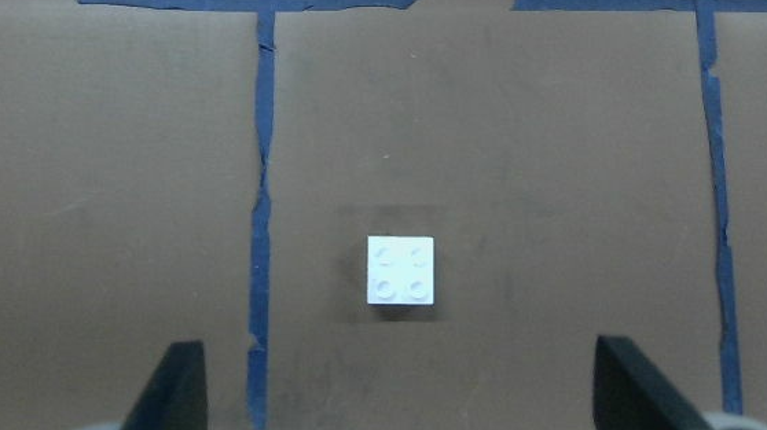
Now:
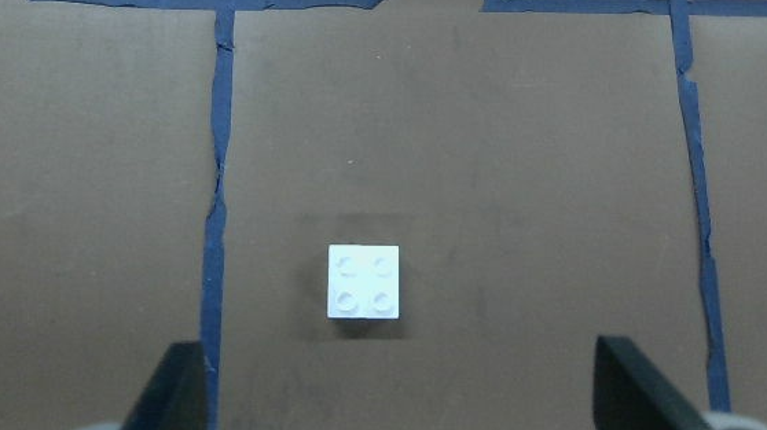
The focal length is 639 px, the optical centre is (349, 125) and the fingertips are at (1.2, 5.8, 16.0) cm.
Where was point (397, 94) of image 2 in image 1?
[431, 91]
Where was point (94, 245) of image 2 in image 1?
[150, 235]
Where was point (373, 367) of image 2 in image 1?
[408, 348]
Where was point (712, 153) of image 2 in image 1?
[732, 146]
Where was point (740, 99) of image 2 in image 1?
[761, 94]
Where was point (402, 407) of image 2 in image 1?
[435, 384]
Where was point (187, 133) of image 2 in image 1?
[233, 131]
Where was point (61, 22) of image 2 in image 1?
[112, 25]
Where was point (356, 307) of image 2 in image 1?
[394, 294]
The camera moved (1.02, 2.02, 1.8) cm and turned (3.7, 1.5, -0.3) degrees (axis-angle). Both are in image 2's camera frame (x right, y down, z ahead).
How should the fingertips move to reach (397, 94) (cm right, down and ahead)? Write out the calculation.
In image 1: (431, 91)
Lens distortion: small
Corrected for the turn = (431, 91) rotated by (-3.7, -1.5, 0.3) degrees = (414, 133)
Parallax in y = 133 - 94 = 39 px
Pixels from centre = 133 - 125 = 8 px
Depth = (focal length * move down - pixels from centre * move ahead) / parallax = (639 * 2.02 - 8 * 1.8) / 39 = (1290.78 - 14.4) / 39 = 1276.38 / 39 = 32.7 cm
Right of the camera = (x - centre x) * depth / focal length = (397 - 349) * 32.7 / 639 = 2.5 cm
Down from the camera = (y - centre y) * depth / focal length = (94 - 125) * 32.7 / 639 = -1.6 cm
From the fingertips = (right, down, depth) - fingertips = (2.5, -1.6, 32.7) - (1.2, 5.8, 16.0) = (1.3, -7.4, 16.7) cm
Between the fingers? no
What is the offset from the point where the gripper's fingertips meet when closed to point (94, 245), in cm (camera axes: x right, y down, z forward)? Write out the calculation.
In image 1: (150, 235)
Lens distortion: small
Corrected for the turn = (150, 235) rotated by (-3.7, -1.5, 0.3) degrees = (128, 278)
Parallax in x = 128 - 94 = 34 px
Pixels from centre = 128 - 349 = -221 px
Depth = (focal length * move right - pixels from centre * move ahead) / parallax = (639 * 1.02 - (-221) * 1.8) / 34 = (651.78 - (-397.8)) / 34 = 1049.58 / 34 = 30.9 cm
Right of the camera = (x - centre x) * depth / focal length = (94 - 349) * 30.9 / 639 = -12.3 cm
Down from the camera = (y - centre y) * depth / focal length = (245 - 125) * 30.9 / 639 = 5.8 cm
From the fingertips = (right, down, depth) - fingertips = (-12.3, 5.8, 30.9) - (1.2, 5.8, 16.0) = (-13.5, 0.0, 14.9) cm
Between the fingers? no
